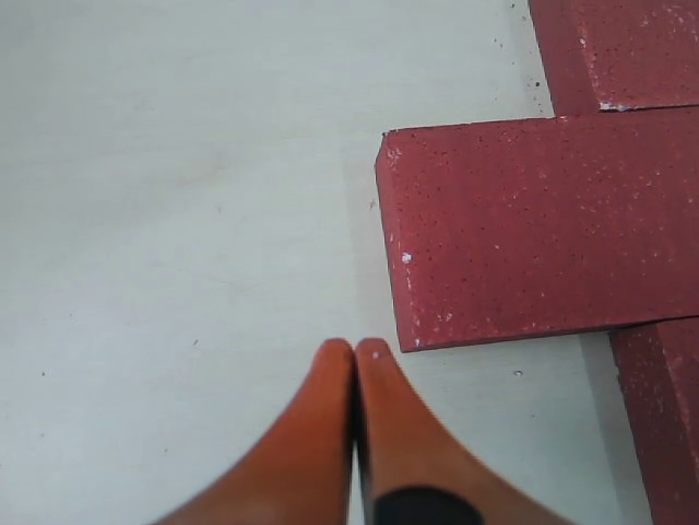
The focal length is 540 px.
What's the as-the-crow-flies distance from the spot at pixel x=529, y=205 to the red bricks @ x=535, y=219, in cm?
Best guess: 0.8 centimetres.
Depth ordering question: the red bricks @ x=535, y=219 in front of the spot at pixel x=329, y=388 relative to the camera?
no
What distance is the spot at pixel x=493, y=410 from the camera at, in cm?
It's roughly 30.8 centimetres from the lens.
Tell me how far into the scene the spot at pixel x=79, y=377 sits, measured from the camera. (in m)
I'd say 0.294 metres.
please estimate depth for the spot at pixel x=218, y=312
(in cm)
Roughly 31.0 centimetres.
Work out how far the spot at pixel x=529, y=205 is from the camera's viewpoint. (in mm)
I'd say 291 millimetres.
